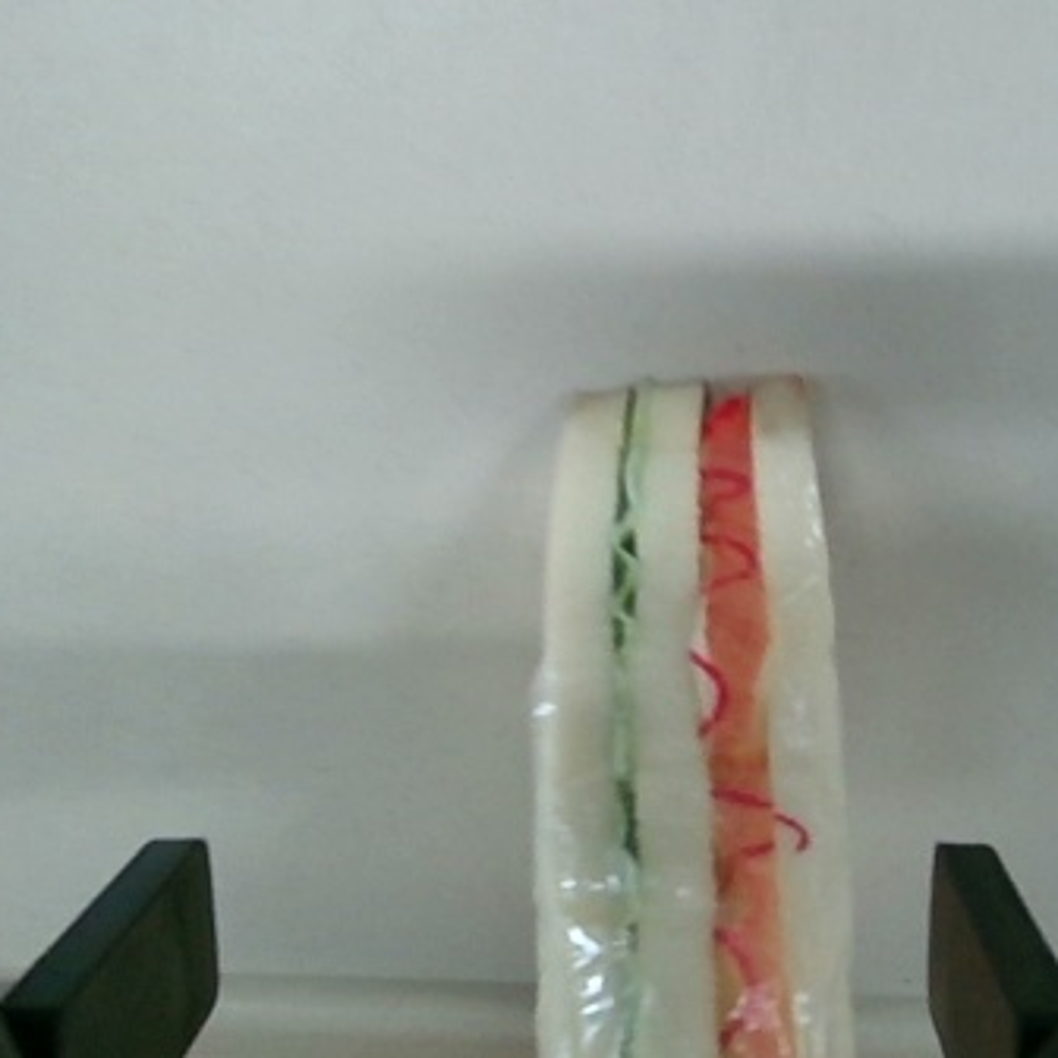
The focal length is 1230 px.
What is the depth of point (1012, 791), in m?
0.27
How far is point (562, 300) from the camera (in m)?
0.24
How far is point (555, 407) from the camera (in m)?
0.24
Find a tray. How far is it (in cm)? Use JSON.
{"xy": [133, 168], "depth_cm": 22.7}
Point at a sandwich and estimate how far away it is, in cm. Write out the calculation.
Pixel: (697, 801)
Opposite edges: (537, 804), (845, 792)
Size in pixels = sqrt((845 - 537)**2 + (804 - 792)**2) = 308 px
Real size ~ 5.1 cm
Distance from the camera = focal length * real size / size in pixels = 1230 * 5.1 / 308 = 20.4 cm
